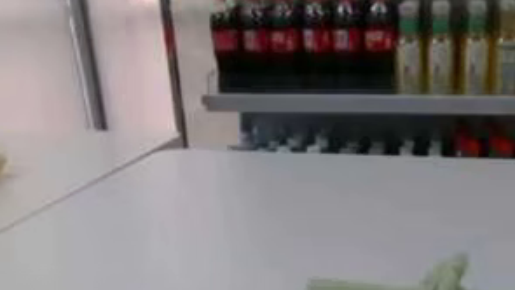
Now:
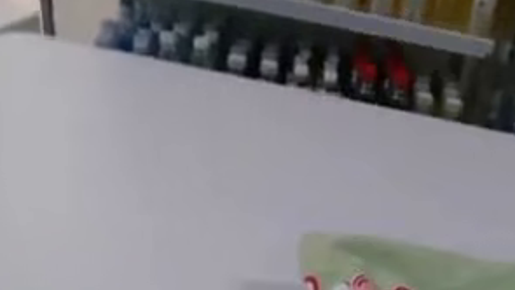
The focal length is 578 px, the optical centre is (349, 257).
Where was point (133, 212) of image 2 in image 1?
[269, 264]
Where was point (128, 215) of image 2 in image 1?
[265, 267]
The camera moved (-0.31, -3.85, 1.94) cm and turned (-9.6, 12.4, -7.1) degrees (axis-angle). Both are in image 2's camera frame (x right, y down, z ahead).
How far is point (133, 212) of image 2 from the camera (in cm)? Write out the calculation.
In image 1: (269, 264)
Lens distortion: small
Without the rotation = (269, 264) rotated by (9.6, -12.4, 7.1) degrees = (139, 145)
Shift in y = 145 - 212 = -67 px
Pixels from centre = 145 - 257 = -112 px
Depth = (focal length · move down - pixels from centre · move ahead) / shift = (578 · (-3.85) - (-112) · 1.94) / (-67) = (-2225.3 - (-217.28)) / (-67) = -2008.02 / (-67) = 30.0 cm
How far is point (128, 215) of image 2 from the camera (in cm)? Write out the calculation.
In image 1: (265, 267)
Lens distortion: small
Without the rotation = (265, 267) rotated by (9.6, -12.4, 7.1) degrees = (135, 148)
Shift in y = 148 - 215 = -67 px
Pixels from centre = 148 - 257 = -109 px
Depth = (focal length · move down - pixels from centre · move ahead) / shift = (578 · (-3.85) - (-109) · 1.94) / (-67) = (-2225.3 - (-211.46)) / (-67) = -2013.84 / (-67) = 30.1 cm
